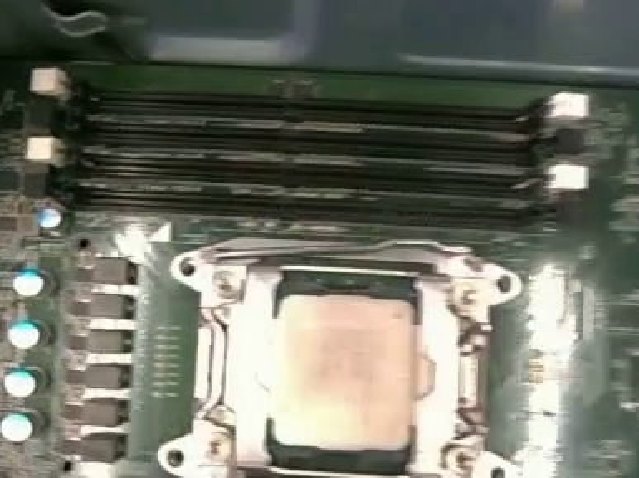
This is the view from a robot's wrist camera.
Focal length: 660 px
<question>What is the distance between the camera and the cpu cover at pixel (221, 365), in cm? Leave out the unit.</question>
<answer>18.9</answer>
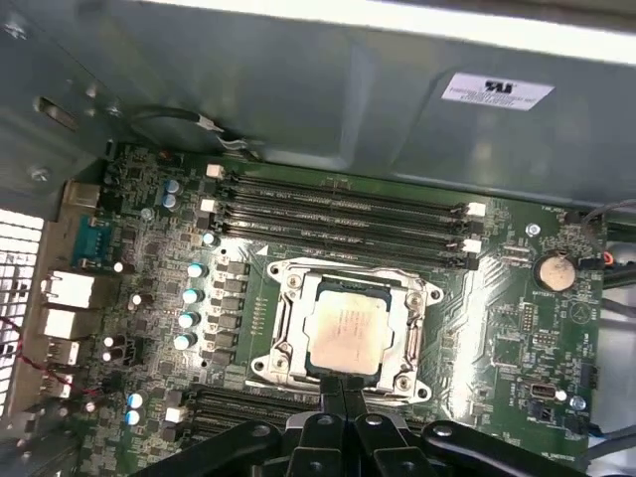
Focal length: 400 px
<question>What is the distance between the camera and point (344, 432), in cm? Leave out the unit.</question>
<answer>10.8</answer>
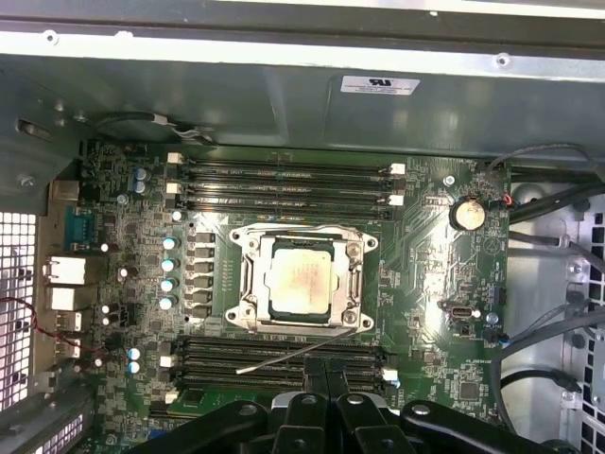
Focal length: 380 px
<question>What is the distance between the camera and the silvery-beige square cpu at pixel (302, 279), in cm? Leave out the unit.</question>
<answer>25.6</answer>
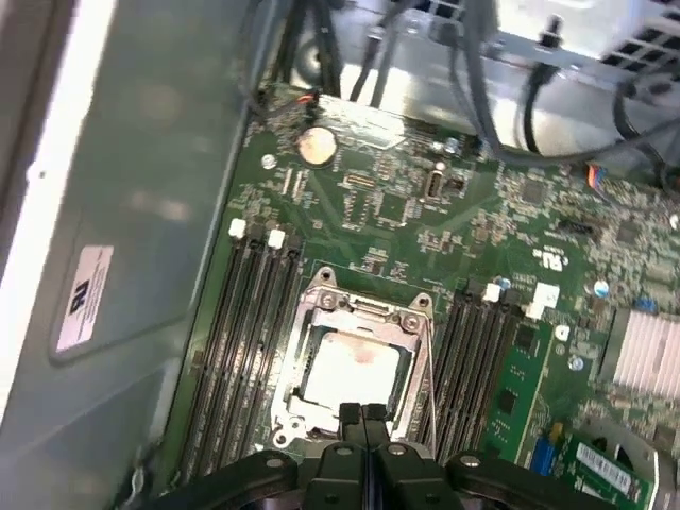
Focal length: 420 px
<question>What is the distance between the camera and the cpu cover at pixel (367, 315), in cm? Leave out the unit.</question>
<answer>22.9</answer>
